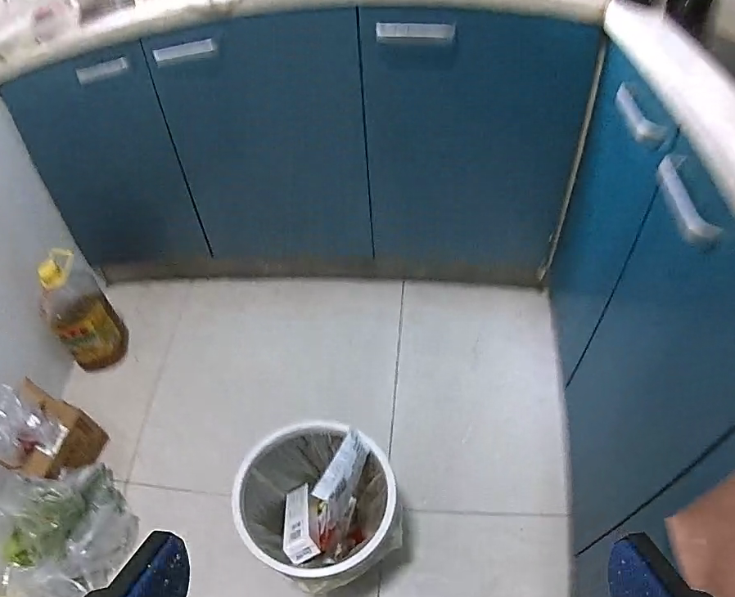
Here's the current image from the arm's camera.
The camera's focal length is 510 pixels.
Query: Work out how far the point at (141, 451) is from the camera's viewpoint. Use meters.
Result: It's about 1.046 m away.
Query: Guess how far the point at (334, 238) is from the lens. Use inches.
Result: It's about 46.4 in away.
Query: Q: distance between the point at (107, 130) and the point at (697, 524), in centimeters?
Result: Best guess: 119.3 cm.
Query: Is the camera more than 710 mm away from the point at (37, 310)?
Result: yes
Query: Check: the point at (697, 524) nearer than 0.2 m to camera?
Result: no
